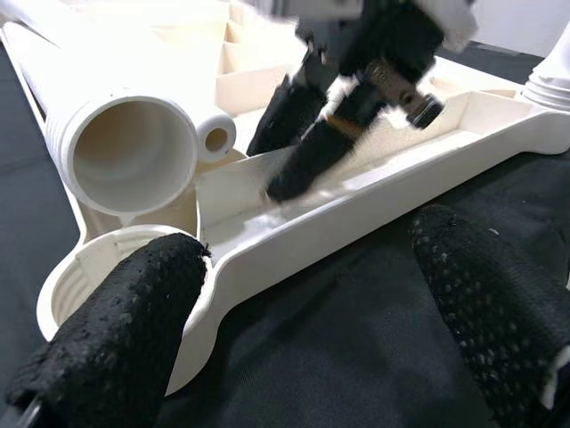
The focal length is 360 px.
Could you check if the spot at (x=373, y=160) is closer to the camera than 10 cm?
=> nope
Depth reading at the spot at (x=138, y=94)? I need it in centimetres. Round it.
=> 14 cm
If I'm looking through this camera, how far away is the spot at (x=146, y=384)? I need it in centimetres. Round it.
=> 6 cm
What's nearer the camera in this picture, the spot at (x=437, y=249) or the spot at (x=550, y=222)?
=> the spot at (x=437, y=249)
